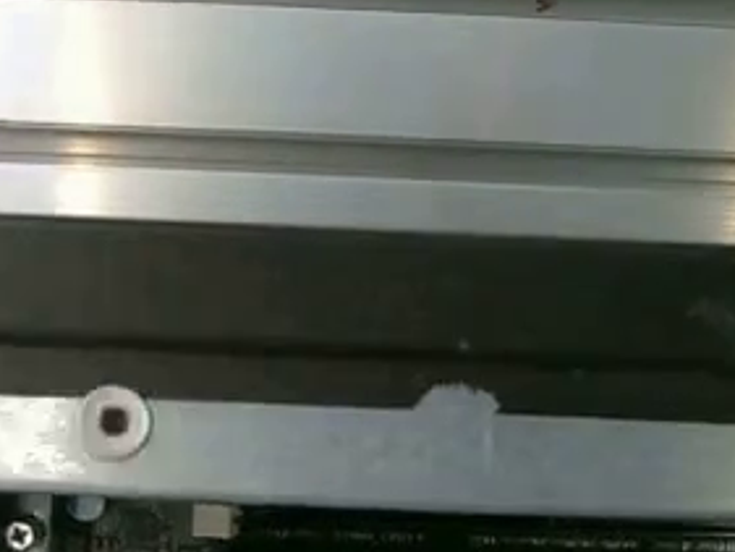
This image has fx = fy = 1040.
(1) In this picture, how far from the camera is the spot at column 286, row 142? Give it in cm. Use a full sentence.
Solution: In this image, the depth of the spot at column 286, row 142 is roughly 24.5 centimetres.
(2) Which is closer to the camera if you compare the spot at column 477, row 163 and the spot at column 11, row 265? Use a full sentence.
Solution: In the comparison between the spot at column 477, row 163 and the spot at column 11, row 265, the closer to the camera is the spot at column 11, row 265.
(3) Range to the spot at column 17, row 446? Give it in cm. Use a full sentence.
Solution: The estimated depth of the spot at column 17, row 446 from the camera is 6.9 centimetres.
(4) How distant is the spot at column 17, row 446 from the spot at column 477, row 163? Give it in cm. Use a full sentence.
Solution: The Euclidean distance from the spot at column 477, row 163 to the spot at column 17, row 446 measures 18.9 centimetres.
